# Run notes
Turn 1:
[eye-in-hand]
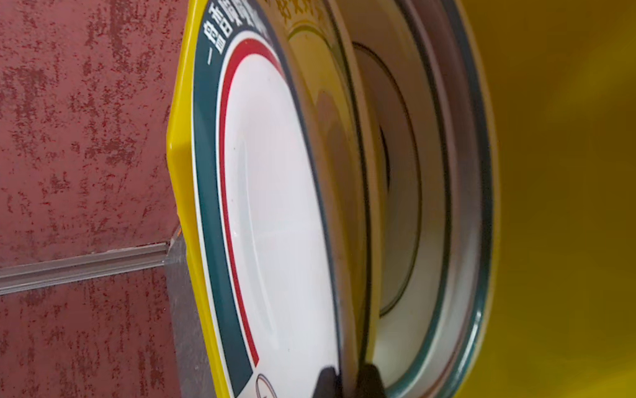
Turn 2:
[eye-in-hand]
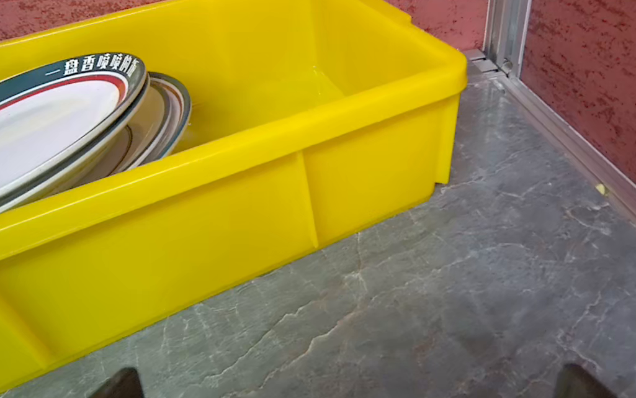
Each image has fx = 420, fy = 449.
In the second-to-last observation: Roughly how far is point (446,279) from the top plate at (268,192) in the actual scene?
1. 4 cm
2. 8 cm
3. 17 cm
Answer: 2
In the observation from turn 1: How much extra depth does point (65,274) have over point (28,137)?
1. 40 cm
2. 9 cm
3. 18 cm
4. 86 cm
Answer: 1
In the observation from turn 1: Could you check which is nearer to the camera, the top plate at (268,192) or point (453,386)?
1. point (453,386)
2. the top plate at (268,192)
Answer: 1
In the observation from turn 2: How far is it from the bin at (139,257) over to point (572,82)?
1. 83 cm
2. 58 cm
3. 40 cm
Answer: 3
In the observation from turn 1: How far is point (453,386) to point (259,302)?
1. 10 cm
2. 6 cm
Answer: 1
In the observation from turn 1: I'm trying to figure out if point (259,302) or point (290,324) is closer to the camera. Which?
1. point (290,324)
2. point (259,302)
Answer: 1
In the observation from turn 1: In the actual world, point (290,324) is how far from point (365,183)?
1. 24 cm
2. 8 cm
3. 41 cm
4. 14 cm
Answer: 2
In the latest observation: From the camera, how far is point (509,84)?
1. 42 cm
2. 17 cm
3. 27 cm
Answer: 1
